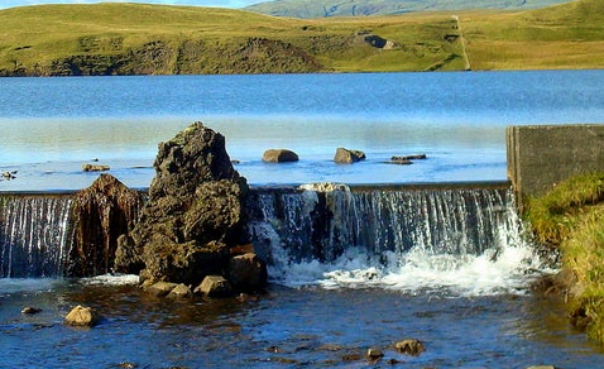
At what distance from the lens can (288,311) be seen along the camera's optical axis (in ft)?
62.9

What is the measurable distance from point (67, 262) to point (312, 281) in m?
5.05

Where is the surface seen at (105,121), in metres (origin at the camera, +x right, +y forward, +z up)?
(-9.41, 54.87, 3.00)

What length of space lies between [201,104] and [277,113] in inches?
413

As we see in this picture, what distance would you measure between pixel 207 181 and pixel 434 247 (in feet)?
15.6

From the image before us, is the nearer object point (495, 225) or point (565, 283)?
point (565, 283)

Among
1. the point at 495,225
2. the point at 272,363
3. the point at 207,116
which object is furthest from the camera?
the point at 207,116

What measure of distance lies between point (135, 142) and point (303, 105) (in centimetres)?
2496

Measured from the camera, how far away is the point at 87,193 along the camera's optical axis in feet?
77.4

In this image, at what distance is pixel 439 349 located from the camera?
52.8 feet

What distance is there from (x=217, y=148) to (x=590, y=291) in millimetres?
8738

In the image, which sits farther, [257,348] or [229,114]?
[229,114]

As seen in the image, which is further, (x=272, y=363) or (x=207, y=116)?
(x=207, y=116)

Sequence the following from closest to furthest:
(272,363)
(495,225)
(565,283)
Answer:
(272,363), (565,283), (495,225)

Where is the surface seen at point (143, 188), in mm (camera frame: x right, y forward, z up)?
(-3656, 26402, -102)

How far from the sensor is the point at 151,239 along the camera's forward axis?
21.9 m

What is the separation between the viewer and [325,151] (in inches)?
1553

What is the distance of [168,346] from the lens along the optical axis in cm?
1670

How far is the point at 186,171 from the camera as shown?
23096 millimetres

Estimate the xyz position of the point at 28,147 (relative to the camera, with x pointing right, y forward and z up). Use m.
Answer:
(-9.99, 41.78, 1.36)

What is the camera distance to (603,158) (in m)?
23.8

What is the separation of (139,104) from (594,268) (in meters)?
54.7

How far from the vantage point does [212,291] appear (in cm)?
2023
